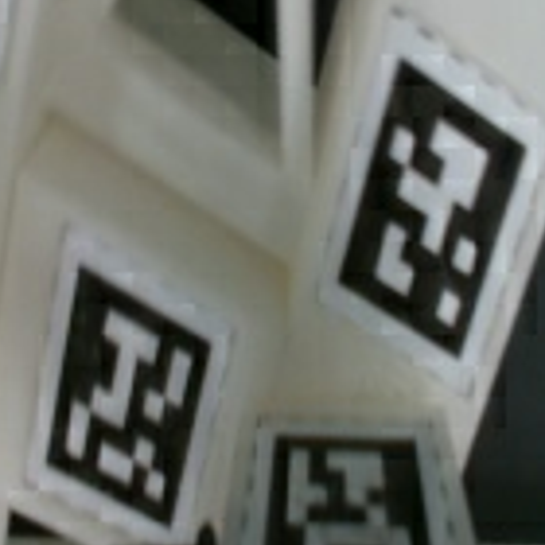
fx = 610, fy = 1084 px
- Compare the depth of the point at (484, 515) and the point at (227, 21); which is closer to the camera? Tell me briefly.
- Going with the point at (227, 21).
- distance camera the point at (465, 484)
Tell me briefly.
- The depth is 0.213 meters.
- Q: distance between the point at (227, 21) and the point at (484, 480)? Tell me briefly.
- It comes to 0.124 meters.
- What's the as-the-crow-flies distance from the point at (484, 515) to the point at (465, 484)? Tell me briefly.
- I'd say 0.010 meters.
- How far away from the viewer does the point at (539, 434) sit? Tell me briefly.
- Roughly 0.208 meters.
